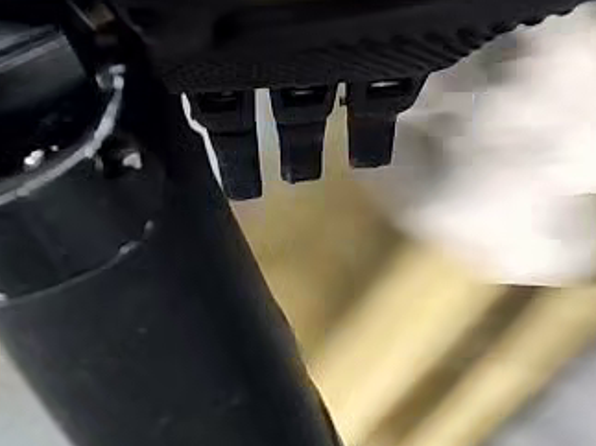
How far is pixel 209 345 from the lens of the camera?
0.224 feet

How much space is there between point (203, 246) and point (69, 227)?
1.7 cm

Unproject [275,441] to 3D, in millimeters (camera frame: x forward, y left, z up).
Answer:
(79, 3, -31)

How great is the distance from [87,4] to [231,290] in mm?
37

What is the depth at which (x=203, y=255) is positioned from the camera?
6.7cm

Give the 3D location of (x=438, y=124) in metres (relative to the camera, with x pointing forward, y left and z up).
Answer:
(0.482, -0.114, 0.083)

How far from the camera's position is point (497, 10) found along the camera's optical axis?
2.45 inches

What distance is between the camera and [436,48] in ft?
0.234

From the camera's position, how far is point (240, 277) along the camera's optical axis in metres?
0.073

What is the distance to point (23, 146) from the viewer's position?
0.194ft

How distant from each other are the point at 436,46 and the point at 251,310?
4.0 cm

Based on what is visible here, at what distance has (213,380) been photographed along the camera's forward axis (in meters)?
0.070

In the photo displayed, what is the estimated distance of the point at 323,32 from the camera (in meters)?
0.062

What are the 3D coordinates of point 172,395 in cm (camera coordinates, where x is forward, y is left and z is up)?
(6.9, 1.6, -2.2)

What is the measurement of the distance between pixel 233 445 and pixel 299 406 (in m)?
0.012

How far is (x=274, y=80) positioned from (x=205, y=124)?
0.048 m

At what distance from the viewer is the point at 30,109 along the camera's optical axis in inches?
2.27
